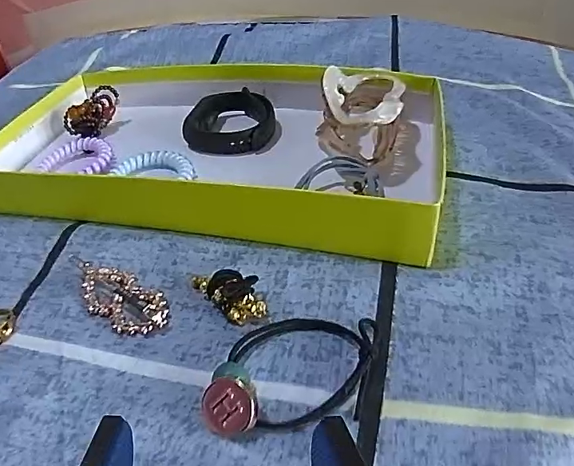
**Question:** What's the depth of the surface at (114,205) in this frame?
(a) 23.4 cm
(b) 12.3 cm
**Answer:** a

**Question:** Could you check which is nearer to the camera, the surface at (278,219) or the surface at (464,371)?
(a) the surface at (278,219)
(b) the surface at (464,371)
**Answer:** b

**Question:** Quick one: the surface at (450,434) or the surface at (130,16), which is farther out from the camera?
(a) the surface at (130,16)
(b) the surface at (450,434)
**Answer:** a

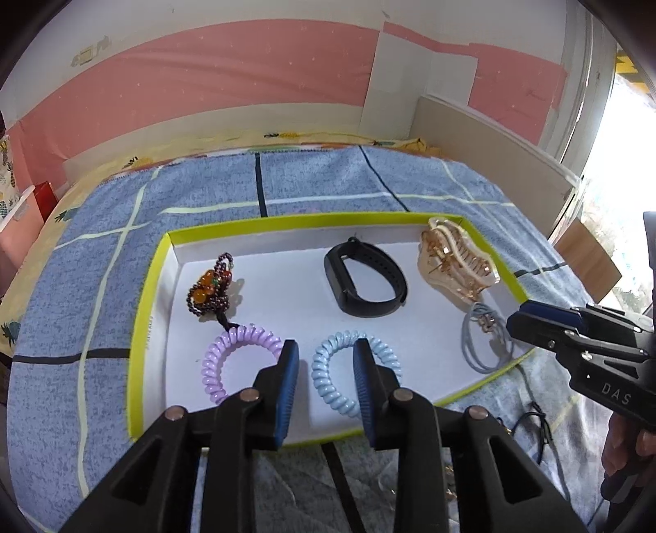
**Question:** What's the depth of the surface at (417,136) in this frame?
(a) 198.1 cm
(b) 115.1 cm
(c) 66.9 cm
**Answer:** b

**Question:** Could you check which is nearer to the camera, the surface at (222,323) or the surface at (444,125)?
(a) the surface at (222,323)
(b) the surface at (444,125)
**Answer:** a

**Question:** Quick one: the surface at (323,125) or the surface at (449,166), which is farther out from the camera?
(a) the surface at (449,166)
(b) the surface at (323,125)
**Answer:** b

